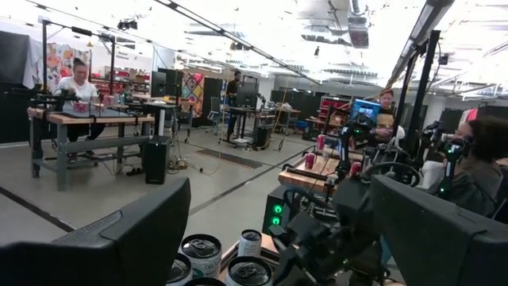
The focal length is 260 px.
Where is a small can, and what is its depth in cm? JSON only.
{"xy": [249, 243], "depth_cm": 64.9}
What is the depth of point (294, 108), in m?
6.002
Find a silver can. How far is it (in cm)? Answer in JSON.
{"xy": [180, 273], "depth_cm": 28.7}
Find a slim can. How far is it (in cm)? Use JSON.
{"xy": [320, 142], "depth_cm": 232.4}
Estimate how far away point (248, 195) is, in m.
3.612
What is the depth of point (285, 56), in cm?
563.5
